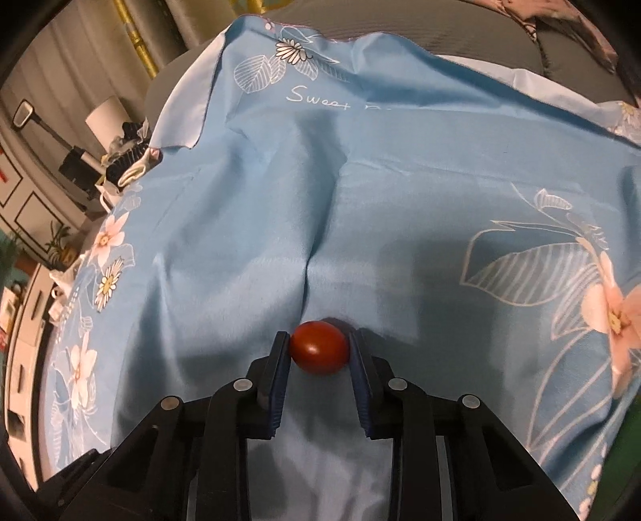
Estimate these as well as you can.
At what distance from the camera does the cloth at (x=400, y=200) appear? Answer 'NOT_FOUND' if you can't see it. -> 158 millimetres.
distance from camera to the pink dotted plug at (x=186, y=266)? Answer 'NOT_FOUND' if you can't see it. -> NOT_FOUND
